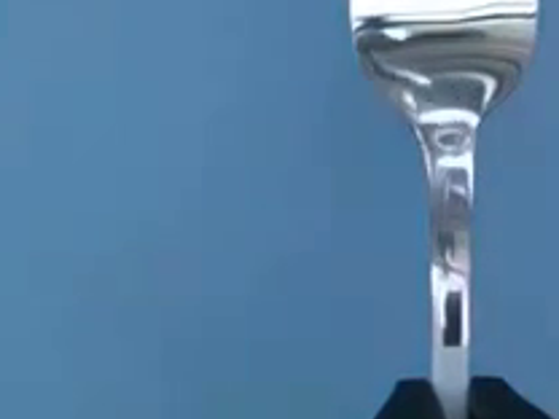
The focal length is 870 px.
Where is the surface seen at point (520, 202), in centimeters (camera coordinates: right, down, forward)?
(4.4, -0.1, 15.5)

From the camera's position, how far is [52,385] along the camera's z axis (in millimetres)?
167

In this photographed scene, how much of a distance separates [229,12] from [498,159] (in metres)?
0.055

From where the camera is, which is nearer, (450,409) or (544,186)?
(450,409)

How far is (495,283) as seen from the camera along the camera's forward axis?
156mm

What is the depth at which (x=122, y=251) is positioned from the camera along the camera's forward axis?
164 mm

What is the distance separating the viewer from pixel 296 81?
0.522 feet

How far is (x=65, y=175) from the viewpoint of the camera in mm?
165

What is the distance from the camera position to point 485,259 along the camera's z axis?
0.156 m

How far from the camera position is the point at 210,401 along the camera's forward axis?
163mm

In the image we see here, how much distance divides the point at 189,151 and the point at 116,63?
0.020 metres

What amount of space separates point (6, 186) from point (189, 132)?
0.116 feet

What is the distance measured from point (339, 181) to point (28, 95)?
0.059 m

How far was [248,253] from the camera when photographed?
16.1 centimetres

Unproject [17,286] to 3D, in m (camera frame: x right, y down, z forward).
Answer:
(-0.048, 0.014, 0.167)

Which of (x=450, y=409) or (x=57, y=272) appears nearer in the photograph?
(x=450, y=409)

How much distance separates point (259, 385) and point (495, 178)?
0.190 ft

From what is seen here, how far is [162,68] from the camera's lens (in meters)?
0.162

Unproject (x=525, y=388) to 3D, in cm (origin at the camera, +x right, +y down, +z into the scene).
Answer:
(4.6, 3.3, 15.5)

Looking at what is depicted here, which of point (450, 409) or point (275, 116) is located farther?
point (275, 116)
